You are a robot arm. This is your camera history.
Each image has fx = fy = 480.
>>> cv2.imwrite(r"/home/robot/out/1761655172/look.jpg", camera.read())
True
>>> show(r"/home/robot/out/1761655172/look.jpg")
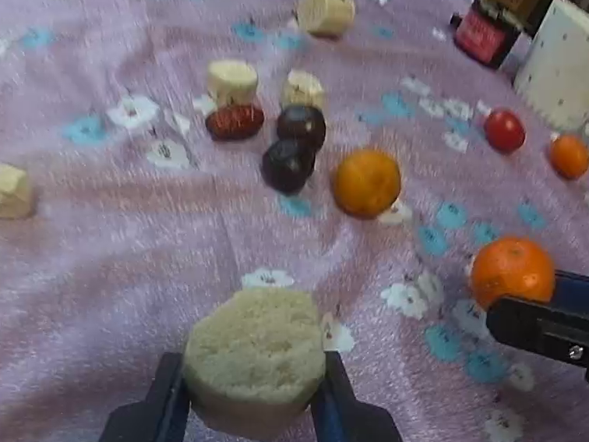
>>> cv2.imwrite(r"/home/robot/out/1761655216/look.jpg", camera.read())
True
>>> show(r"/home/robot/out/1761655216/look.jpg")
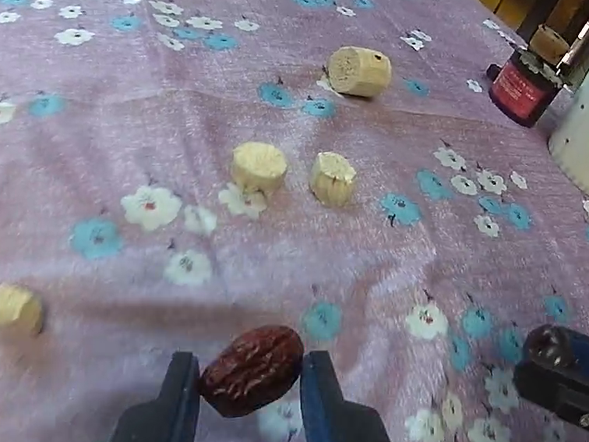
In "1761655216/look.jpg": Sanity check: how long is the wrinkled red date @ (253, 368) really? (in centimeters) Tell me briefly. Maybe 3.0 cm.
